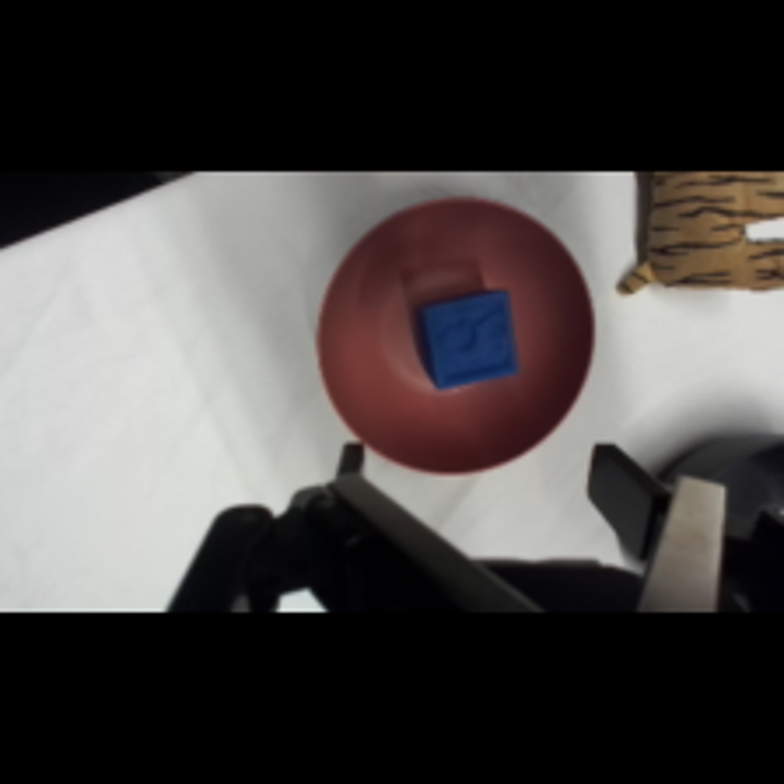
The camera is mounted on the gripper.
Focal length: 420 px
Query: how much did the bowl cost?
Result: can't tell from the photo
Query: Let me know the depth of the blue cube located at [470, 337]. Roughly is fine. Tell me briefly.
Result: In this image, the depth of the blue cube located at [470, 337] is roughly 28 cm.
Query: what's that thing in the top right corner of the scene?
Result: a tan item with black tiger stripes, maybe a toy
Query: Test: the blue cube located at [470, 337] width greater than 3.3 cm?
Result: yes
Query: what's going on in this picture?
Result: a gripper is positioned near a reddish bowl with a blue block in it, on a white surface with a tiger-striped item off to the side.
